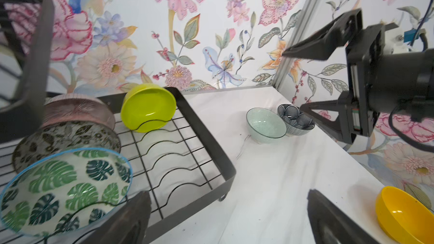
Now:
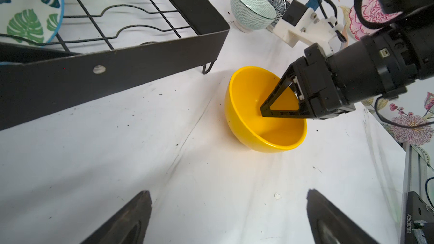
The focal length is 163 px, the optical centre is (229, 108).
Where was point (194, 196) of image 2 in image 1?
out of view
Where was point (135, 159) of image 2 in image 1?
out of view
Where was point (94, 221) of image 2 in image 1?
out of view
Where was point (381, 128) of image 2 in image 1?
out of view
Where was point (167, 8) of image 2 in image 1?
[196, 145]
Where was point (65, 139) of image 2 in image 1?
out of view
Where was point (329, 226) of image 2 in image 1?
on the gripper
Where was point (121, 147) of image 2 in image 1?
out of view
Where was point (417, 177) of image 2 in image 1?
out of view
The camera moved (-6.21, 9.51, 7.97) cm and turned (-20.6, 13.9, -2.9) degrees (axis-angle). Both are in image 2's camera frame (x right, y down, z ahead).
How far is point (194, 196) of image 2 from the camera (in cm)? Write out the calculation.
In image 1: out of view, so can't triangulate
Depth ≈ 16.4 cm
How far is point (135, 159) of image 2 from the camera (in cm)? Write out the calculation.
In image 1: out of view, so can't triangulate
Depth ≈ 15.8 cm
